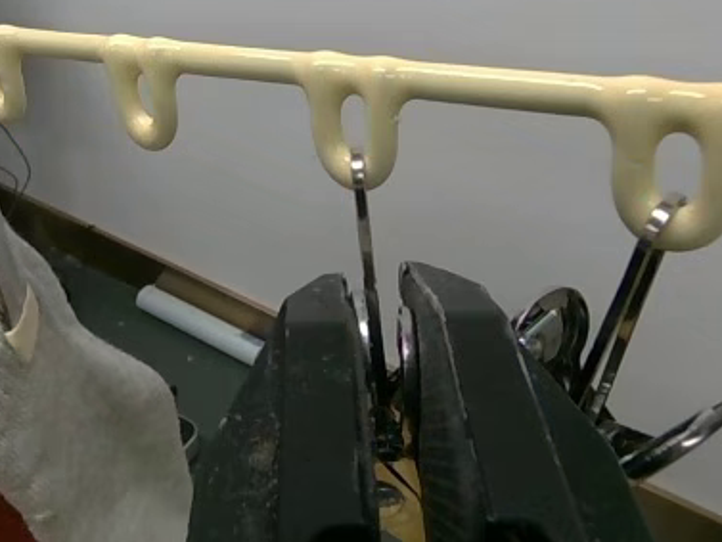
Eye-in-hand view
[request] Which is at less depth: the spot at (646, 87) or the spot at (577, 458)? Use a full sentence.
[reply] Between the spot at (646, 87) and the spot at (577, 458), the one closer to the camera is the spot at (577, 458).
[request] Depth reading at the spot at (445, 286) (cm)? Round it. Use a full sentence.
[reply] The spot at (445, 286) lies at roughly 9 centimetres from the camera.
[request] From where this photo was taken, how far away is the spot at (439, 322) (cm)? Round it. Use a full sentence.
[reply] From the viewpoint of this photo, the spot at (439, 322) is 8 centimetres away.
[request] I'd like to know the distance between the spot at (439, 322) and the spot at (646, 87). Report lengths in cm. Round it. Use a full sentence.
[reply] The distance from the spot at (439, 322) to the spot at (646, 87) is 4 centimetres.
